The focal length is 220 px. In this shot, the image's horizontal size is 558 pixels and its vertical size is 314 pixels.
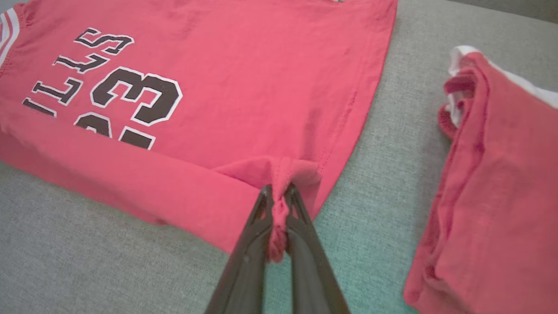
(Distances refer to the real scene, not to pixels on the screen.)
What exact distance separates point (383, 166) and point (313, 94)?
2.86 inches

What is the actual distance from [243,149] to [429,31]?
0.19 m

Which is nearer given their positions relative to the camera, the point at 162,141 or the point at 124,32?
the point at 162,141

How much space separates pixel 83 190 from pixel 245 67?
0.16 meters

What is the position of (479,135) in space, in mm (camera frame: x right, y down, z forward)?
(93, -10, 103)

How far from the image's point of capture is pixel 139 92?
0.19 metres

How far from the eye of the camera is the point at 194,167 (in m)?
0.13

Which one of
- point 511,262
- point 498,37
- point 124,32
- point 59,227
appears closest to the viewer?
point 511,262

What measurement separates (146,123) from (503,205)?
8.84 inches

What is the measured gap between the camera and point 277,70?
0.607ft

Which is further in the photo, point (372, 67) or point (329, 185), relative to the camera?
point (372, 67)

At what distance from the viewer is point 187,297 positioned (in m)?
0.13

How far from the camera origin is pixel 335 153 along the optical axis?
0.496ft

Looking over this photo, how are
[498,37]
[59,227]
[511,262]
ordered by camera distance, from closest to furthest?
1. [511,262]
2. [59,227]
3. [498,37]

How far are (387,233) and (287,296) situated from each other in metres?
0.07

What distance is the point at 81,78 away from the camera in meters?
0.20

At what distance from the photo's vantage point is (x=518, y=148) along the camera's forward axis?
9.9 centimetres

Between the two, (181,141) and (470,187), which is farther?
(181,141)

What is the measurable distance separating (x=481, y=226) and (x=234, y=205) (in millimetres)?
118

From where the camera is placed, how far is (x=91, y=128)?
0.574ft

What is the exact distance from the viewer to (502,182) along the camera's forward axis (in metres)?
0.10

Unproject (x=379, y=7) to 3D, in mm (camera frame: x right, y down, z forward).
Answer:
(91, -135, 209)

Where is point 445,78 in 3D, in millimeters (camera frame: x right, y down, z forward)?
(128, -60, 173)
